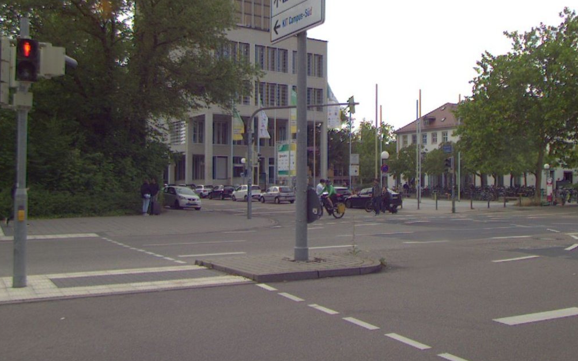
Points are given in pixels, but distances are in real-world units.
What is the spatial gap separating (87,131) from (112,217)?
33.3ft

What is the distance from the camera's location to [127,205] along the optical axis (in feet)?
87.8

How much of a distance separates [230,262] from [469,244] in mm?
5642

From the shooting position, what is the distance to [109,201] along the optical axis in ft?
83.6

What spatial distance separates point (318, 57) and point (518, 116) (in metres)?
39.2

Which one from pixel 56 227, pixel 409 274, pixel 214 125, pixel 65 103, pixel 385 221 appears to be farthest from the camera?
pixel 214 125

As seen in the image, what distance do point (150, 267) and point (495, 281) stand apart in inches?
199

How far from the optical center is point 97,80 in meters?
31.7

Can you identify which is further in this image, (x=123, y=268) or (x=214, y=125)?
(x=214, y=125)

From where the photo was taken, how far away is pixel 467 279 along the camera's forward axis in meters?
8.07

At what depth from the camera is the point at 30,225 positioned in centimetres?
1794

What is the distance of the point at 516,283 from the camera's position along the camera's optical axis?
7.78 meters

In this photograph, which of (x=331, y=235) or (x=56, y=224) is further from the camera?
(x=56, y=224)

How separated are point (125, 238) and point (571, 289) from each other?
35.3 feet

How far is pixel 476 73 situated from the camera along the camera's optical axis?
38.9 metres

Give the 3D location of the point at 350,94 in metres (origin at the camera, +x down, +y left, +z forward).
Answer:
(-4.37, -3.20, 29.80)

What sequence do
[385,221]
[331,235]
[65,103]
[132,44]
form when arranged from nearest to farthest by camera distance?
[331,235]
[385,221]
[65,103]
[132,44]

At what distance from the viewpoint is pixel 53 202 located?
23.1 m

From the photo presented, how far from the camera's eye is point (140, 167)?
30296mm

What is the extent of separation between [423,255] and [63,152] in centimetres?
1871

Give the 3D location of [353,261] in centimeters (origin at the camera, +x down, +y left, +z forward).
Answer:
(121, -100, 884)

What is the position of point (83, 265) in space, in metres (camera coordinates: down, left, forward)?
(1.27, 3.20, 8.83)

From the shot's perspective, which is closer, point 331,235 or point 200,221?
point 331,235
